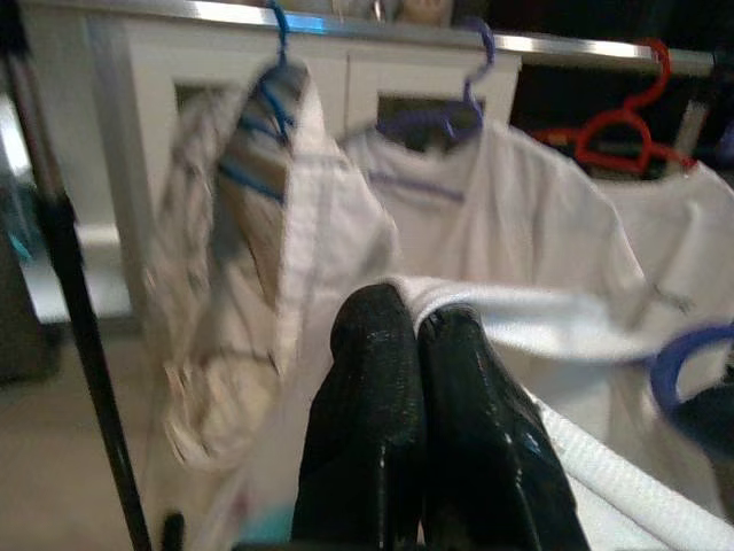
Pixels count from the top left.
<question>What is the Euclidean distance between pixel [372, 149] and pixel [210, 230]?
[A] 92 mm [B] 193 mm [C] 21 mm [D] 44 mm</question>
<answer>B</answer>
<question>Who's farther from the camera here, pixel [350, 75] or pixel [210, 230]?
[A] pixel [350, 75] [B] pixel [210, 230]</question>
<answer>A</answer>
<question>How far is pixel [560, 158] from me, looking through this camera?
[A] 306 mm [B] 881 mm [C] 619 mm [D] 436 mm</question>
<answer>D</answer>
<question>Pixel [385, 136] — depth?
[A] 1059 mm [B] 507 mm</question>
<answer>B</answer>
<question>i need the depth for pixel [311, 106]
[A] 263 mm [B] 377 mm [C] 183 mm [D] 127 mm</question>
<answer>B</answer>
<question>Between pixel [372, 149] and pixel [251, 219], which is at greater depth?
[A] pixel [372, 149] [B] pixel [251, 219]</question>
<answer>A</answer>
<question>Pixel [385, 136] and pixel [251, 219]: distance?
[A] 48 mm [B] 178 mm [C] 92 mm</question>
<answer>B</answer>
